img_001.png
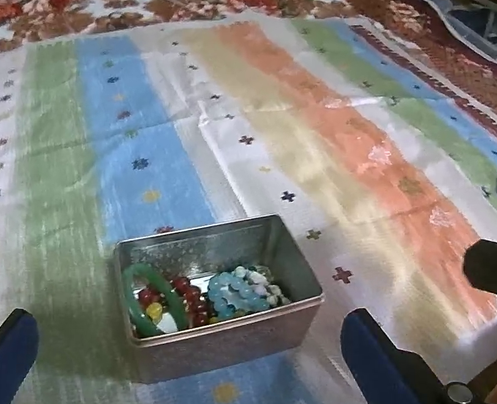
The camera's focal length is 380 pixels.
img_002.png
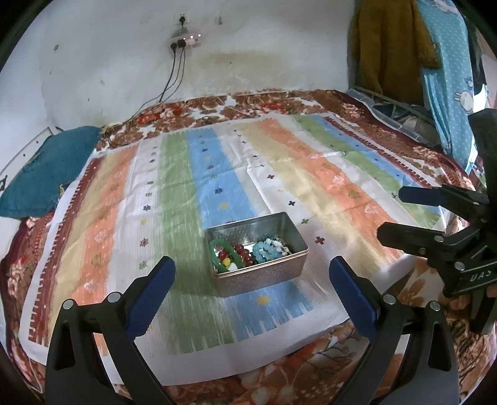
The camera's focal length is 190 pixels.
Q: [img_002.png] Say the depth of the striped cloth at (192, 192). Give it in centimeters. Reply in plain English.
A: The striped cloth at (192, 192) sits about 47 cm away.
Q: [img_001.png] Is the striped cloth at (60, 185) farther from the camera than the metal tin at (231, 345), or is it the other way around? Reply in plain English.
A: Farther: the striped cloth
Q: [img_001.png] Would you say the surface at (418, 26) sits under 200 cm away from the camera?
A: yep
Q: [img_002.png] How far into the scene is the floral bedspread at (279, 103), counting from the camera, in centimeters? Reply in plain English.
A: Maybe 96 cm.
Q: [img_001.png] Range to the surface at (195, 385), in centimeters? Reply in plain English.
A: It's 26 cm away.
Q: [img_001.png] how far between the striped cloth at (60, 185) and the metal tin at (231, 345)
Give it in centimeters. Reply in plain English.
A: Around 28 cm, point to point.
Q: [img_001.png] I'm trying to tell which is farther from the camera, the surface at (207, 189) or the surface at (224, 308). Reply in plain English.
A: The surface at (207, 189) sits farther back.
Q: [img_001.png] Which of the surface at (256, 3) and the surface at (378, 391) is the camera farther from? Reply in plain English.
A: The surface at (256, 3), by depth.
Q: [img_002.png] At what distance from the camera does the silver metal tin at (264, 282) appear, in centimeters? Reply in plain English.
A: Maybe 27 cm.
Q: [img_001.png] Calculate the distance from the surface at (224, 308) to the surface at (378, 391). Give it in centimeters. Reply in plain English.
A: roughly 24 cm
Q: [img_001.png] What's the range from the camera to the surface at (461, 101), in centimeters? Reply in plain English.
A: About 73 cm from the camera.
